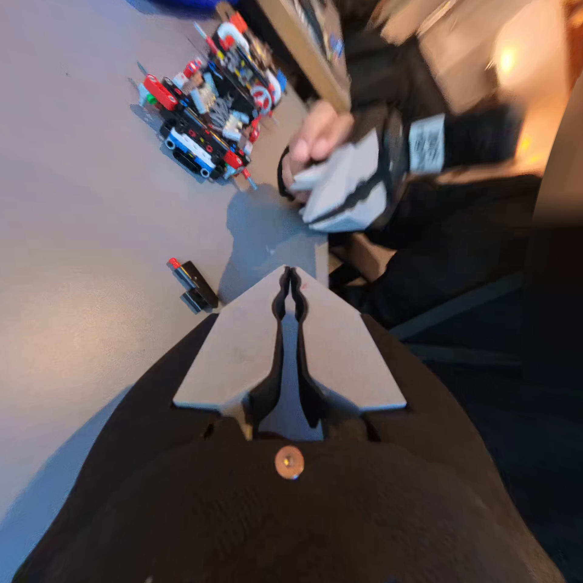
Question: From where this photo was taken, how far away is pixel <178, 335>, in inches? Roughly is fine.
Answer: 6 in

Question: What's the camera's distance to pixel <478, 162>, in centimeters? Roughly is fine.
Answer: 19 cm

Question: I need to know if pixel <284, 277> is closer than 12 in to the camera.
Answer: Yes

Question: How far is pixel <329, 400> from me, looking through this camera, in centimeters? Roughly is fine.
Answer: 7 cm

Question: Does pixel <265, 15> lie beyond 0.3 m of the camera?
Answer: Yes

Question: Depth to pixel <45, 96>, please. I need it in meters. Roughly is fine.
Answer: 0.15 m

